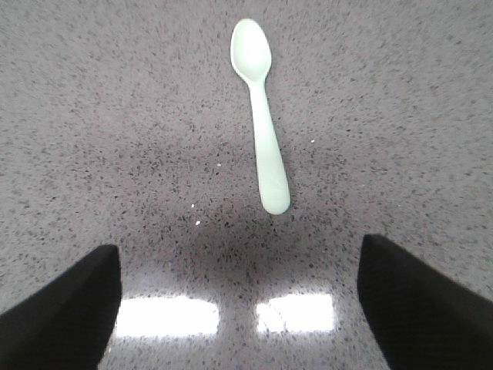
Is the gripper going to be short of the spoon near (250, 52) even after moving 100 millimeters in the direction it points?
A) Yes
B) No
A) Yes
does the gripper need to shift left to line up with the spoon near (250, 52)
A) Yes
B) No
B) No
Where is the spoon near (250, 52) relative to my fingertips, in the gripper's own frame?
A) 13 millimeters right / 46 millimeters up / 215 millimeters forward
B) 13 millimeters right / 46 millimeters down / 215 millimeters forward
A) 13 millimeters right / 46 millimeters up / 215 millimeters forward
